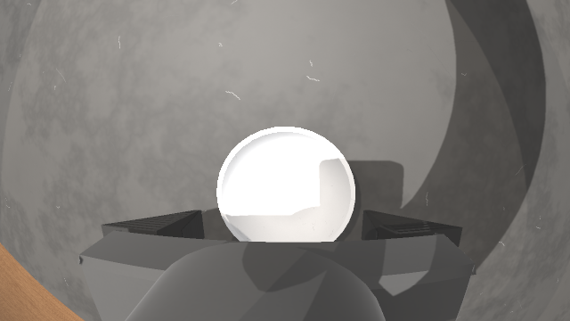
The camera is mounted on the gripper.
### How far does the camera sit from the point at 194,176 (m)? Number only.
0.193

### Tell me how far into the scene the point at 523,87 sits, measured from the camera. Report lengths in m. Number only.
0.167

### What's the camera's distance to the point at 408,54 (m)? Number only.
0.170

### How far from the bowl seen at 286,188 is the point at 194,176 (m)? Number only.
0.067

